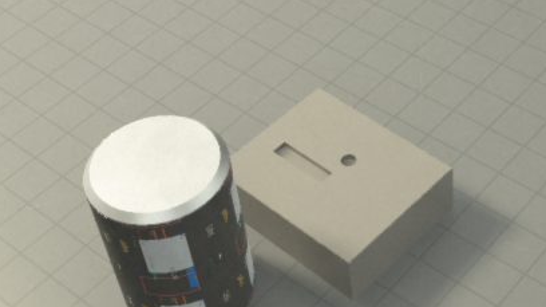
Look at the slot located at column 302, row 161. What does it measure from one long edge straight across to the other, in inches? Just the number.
0.4

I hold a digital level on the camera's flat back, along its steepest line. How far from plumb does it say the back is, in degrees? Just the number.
46

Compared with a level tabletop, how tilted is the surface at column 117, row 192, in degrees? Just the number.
0

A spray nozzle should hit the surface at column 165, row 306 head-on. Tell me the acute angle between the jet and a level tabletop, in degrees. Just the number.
0

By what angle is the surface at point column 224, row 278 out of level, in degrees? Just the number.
90

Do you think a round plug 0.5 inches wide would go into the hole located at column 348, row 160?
no

